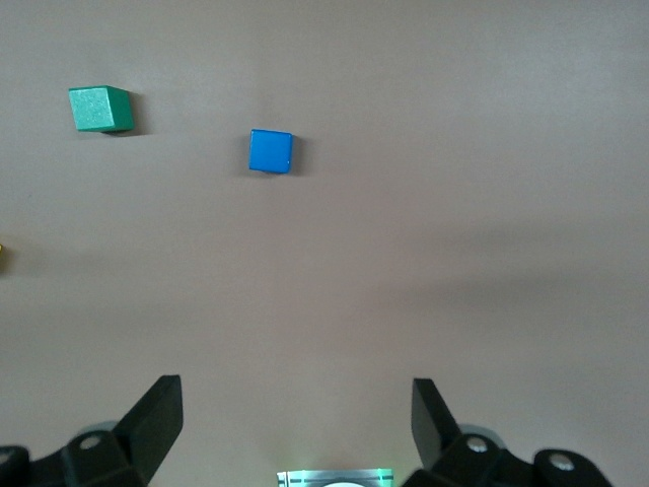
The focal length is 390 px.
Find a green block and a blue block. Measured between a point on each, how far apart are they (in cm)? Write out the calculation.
Green block: at (99, 107), depth: about 47.0 cm
Blue block: at (271, 146), depth: about 48.3 cm
Gap in the image plane: about 21.1 cm
Depth gap = 48.3 - 47.0 = 1.3 cm
Straight-line distance = sqrt(gap in the image plane^2 + depth gap^2) = sqrt(21.1^2 + 1.3^2) = 21.1 cm
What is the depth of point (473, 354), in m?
0.604
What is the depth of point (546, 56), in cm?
50.4
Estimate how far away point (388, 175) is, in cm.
53.9
